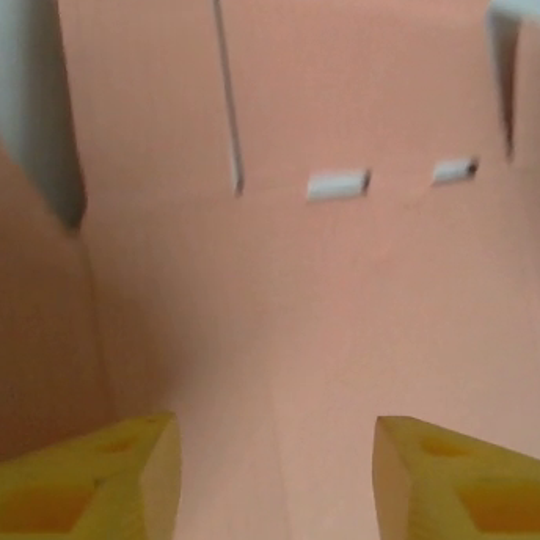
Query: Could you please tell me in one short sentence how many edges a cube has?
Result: A cube has twelve edges.
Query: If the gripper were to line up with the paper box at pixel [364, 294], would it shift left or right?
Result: right
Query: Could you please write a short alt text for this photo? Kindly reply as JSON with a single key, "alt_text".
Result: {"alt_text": "A blurry close view of brown cardboard with slits and small slots, seen between yellow gripper fingers."}
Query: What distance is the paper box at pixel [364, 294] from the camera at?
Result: around 14.8 cm
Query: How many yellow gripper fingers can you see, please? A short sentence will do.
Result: There are two yellow gripper fingers.
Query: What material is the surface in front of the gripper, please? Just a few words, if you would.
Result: Plain brown cardboard
